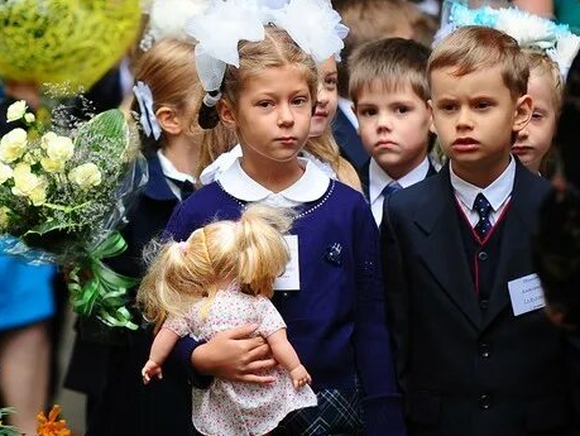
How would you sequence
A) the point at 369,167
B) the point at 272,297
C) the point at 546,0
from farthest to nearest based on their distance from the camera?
the point at 546,0
the point at 369,167
the point at 272,297

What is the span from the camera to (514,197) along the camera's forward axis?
30.4 feet

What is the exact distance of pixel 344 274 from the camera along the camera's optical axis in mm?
9113

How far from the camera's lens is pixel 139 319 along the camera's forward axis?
1040 centimetres

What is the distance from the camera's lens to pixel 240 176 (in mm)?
9350

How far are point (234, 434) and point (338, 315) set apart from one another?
45cm

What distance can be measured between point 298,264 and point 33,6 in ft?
11.1

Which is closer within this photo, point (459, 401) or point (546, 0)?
point (459, 401)

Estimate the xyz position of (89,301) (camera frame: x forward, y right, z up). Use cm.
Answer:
(961, -55, -23)

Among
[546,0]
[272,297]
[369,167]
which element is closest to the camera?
[272,297]

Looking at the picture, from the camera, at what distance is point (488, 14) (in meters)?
10.8

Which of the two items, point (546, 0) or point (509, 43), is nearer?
point (509, 43)

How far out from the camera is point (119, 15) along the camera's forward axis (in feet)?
41.4

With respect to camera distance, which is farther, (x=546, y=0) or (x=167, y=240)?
(x=546, y=0)

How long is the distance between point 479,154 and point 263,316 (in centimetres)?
79

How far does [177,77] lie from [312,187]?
69.3 inches

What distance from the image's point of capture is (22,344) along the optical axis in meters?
14.6

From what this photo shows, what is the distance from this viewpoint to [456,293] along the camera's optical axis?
9071mm

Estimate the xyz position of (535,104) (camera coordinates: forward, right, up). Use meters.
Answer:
(10.55, 0.74, 0.34)

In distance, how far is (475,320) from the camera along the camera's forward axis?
9.02m

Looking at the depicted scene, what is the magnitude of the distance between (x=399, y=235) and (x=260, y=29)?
0.66 metres

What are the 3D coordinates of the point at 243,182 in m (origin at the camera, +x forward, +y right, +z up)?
(9.30, -0.12, 0.09)

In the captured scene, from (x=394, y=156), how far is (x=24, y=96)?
303cm
